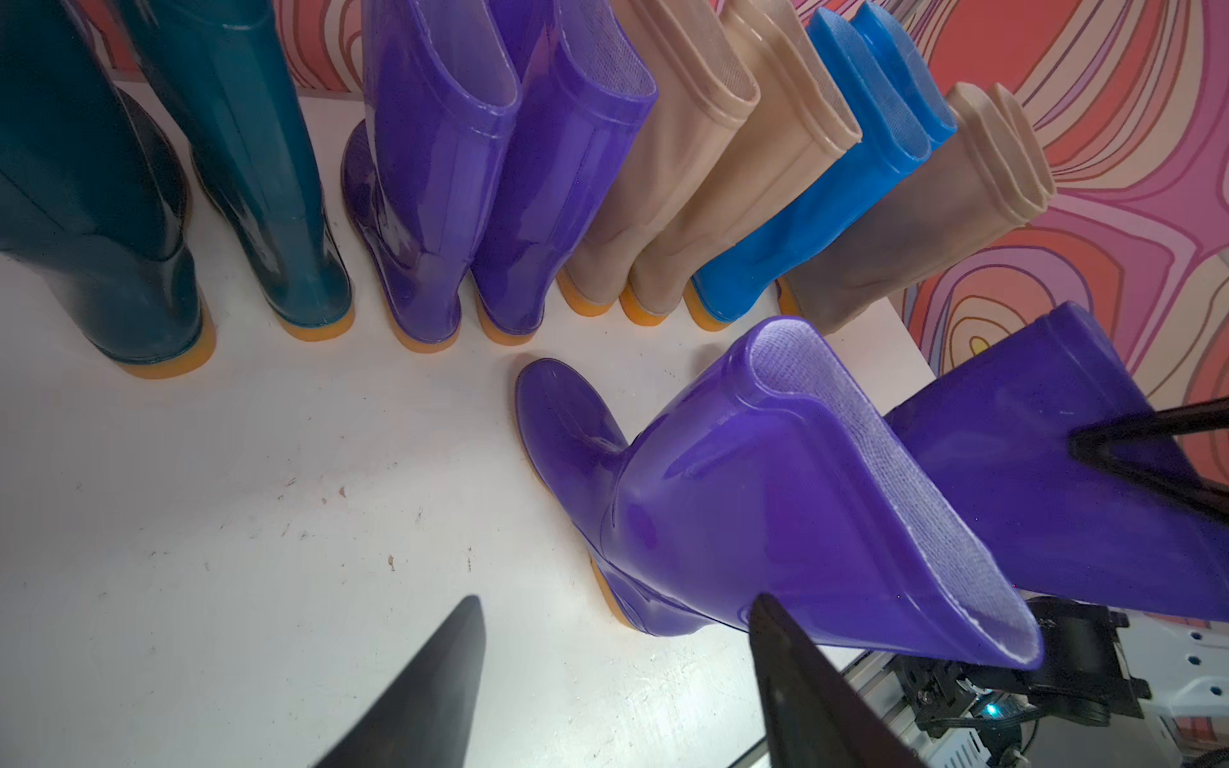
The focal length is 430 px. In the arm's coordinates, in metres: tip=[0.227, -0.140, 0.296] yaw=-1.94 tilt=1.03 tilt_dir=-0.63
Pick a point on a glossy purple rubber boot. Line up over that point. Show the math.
Glossy purple rubber boot: pixel (765, 491)
Spot straight below the gripper: (474, 628)
Offset right in the picture ≈ 0.095 m
Offset up in the picture ≈ 0.049 m
Picture right, in the arm's axes = (cos(yaw), sin(yaw)) = (cos(-1.94), sin(-1.94)) = (-0.361, -0.933)
Picture up, in the arm's axes = (-sin(yaw), cos(yaw)) = (0.933, -0.361)
Move = offset right × picture right + offset up × picture up = 0.095 × (-0.361, -0.933) + 0.049 × (0.933, -0.361) = (0.011, -0.106) m
New position = tip + move = (0.227, -0.140) + (0.011, -0.106) = (0.238, -0.246) m
Length of the move = √(0.011² + (-0.106)²) = 0.107 m
Lined up before moving (within 0.02 m)? 0.107 ≥ 0.02, so no
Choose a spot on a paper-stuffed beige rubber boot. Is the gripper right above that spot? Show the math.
Paper-stuffed beige rubber boot: pixel (706, 84)
Spot straight below the gripper: (474, 628)
Offset right in the picture ≈ 0.064 m
Offset up in the picture ≈ 0.263 m
Picture right, in the arm's axes = (cos(yaw), sin(yaw)) = (cos(-1.94), sin(-1.94)) = (-0.361, -0.933)
Picture up, in the arm's axes = (-sin(yaw), cos(yaw)) = (0.933, -0.361)
Move = offset right × picture right + offset up × picture up = 0.064 × (-0.361, -0.933) + 0.263 × (0.933, -0.361) = (0.222, -0.155) m
New position = tip + move = (0.227, -0.140) + (0.222, -0.155) = (0.449, -0.295) m
Length of the move = √(0.222² + (-0.155)²) = 0.271 m
Lined up (within 0.02 m)? 0.271 ≥ 0.02, so no
